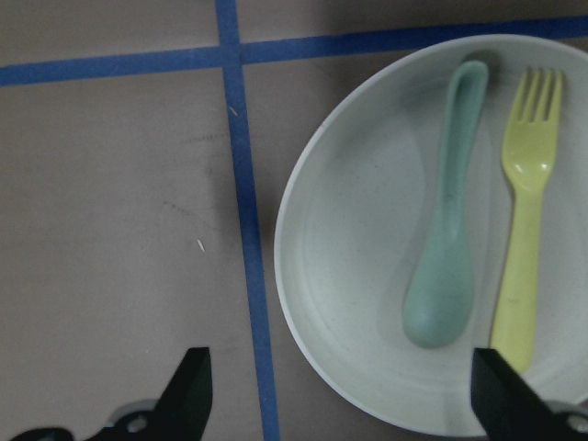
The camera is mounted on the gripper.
What's the camera's distance to point (149, 207)? Reply in plain English.
Answer: Point (149, 207) appears at a camera distance of 22.6 centimetres.
For this image, determine the depth of point (24, 326). Reply in plain English.
Answer: In this image, the depth of point (24, 326) is roughly 24.2 centimetres.
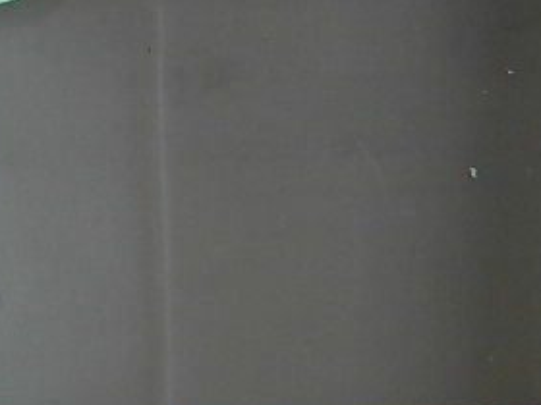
What's the camera's distance to point (520, 0)? Reply in plain English.
Answer: Point (520, 0) appears at a camera distance of 45.6 centimetres.
For this image, determine the depth of point (134, 8). Reply in plain English.
Answer: In this image, the depth of point (134, 8) is roughly 42.5 centimetres.
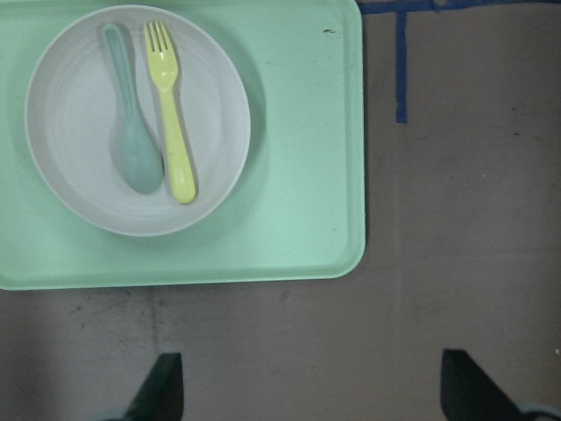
What's the camera's distance to point (412, 358)? Reply in plain English.
Answer: Point (412, 358) appears at a camera distance of 44.5 centimetres.
For this image, determine the depth of point (452, 119). Reply in plain English.
Answer: In this image, the depth of point (452, 119) is roughly 40.1 centimetres.
